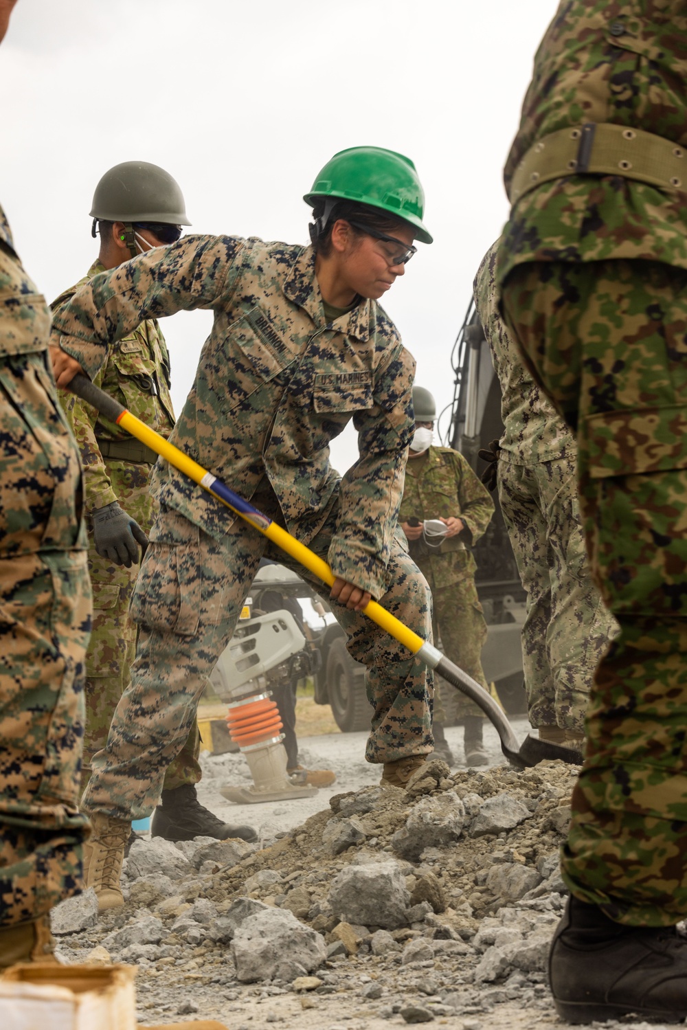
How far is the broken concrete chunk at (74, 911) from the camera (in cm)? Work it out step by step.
Edge pixels: (50, 911), (98, 911)
Real span ≈ 14.7 cm
Apparent span = 98 - 50 = 48 px
Focal length ≈ 1110 px
Depth = focal length × real span / apparent span = 1110 × 14.7 / 48 = 339.9 cm
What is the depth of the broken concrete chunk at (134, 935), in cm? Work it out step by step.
Edge pixels: (104, 947), (162, 922)
Real span ≈ 18.0 cm
Apparent span = √((162 - 104)² + (947 - 922)²) = 63 px
Depth = focal length × real span / apparent span = 1110 × 18.0 / 63 = 317.1 cm
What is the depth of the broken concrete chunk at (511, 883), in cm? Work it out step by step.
Edge pixels: (486, 879), (543, 879)
Real span ≈ 15.4 cm
Apparent span = 543 - 486 = 57 px
Depth = focal length × real span / apparent span = 1110 × 15.4 / 57 = 299.9 cm
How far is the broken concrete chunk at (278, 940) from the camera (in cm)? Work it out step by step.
Edge pixels: (230, 945), (326, 946)
Real span ≈ 22.8 cm
Apparent span = √((326 - 230)² + (946 - 945)²) = 96 px
Depth = focal length × real span / apparent span = 1110 × 22.8 / 96 = 263.6 cm
